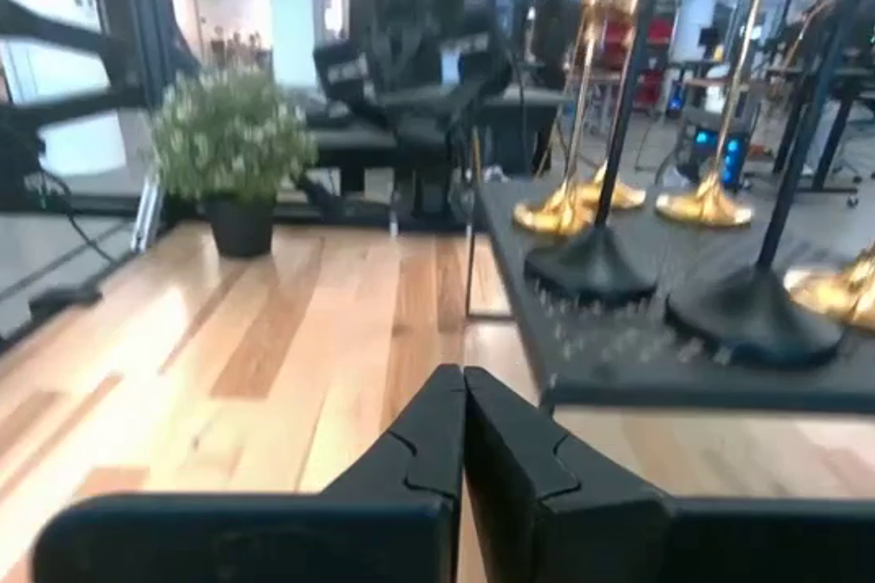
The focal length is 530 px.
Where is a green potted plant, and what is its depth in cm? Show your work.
Pixel: (232, 137)
Endpoints: (175, 83), (275, 199)
Size in pixels = sqrt((275 - 175)^2 + (199 - 83)^2) = 153 px
Physical size ≈ 16.3 cm
Depth = focal length * physical size / size in pixels = 530 * 16.3 / 153 = 56.5 cm
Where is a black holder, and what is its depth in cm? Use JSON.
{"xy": [740, 312], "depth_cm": 22.4}
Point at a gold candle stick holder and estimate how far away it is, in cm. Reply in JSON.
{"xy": [702, 206], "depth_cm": 38.7}
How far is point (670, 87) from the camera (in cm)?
513.3
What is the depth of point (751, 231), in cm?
37.3
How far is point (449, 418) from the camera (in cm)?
7.8
